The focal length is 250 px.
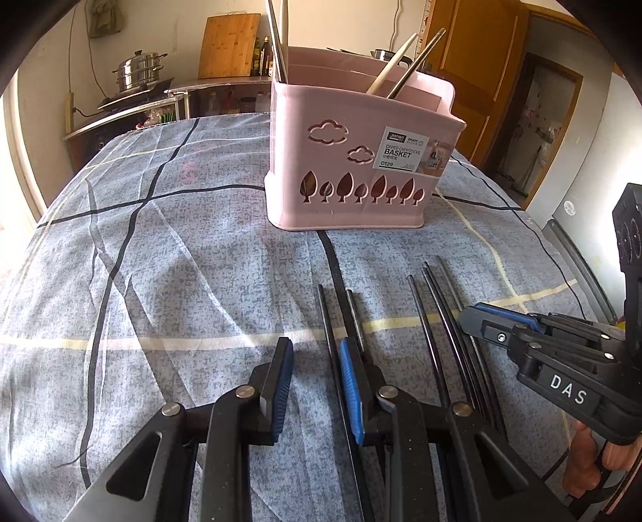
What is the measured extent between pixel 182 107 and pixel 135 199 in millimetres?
1003

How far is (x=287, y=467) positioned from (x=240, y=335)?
73 millimetres

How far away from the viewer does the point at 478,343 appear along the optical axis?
0.466 ft

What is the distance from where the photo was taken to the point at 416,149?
0.155 meters

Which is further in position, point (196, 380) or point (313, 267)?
point (313, 267)

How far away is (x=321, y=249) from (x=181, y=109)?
1.143 m

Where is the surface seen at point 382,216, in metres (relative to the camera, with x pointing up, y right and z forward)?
(0.056, 0.056, 0.204)

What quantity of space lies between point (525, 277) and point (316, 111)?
255 mm

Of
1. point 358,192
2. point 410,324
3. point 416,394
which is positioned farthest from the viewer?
point 358,192

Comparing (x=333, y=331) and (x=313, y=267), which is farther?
(x=313, y=267)

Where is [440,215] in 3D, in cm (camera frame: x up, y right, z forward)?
(7.1, 13.2, 23.7)

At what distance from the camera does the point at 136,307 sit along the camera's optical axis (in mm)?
124

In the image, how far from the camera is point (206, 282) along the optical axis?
5.70 inches

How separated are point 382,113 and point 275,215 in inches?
4.43

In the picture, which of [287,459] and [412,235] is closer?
[287,459]

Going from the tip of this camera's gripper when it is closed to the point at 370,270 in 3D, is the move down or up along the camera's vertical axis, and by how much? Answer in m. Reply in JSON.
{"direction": "up", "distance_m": 0.042}

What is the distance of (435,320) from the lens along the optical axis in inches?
5.96

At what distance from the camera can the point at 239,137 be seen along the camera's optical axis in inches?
11.89

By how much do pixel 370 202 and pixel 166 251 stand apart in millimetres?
163

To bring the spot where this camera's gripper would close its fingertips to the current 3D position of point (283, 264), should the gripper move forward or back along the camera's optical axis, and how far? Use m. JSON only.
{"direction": "forward", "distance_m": 0.032}

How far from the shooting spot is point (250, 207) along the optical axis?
0.199m

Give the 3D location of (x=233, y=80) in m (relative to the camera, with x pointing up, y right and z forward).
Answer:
(0.940, -0.396, 0.822)

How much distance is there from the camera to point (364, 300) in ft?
0.505

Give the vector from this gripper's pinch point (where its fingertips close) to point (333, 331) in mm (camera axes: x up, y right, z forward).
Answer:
(6, 9, 7)

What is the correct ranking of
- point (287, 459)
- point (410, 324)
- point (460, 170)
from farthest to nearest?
point (460, 170) > point (410, 324) > point (287, 459)

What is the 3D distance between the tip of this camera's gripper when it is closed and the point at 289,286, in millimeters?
43

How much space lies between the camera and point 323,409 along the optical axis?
0.110 meters
